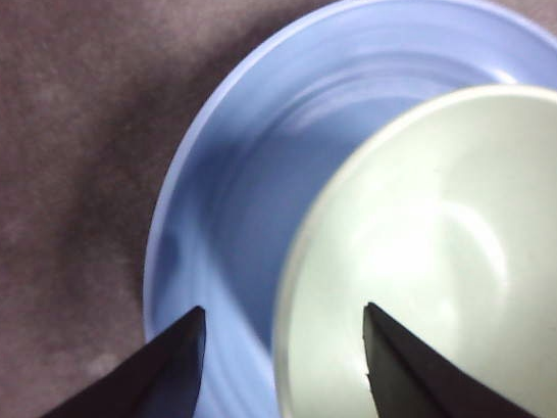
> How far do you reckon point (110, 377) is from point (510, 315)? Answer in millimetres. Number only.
155
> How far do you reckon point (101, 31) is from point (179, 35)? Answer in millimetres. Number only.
25
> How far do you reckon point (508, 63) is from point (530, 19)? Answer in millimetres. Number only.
43
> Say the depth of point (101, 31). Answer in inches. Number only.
6.2
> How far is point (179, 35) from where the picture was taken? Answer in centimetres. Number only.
16.3
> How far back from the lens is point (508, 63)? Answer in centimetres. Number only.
17.3
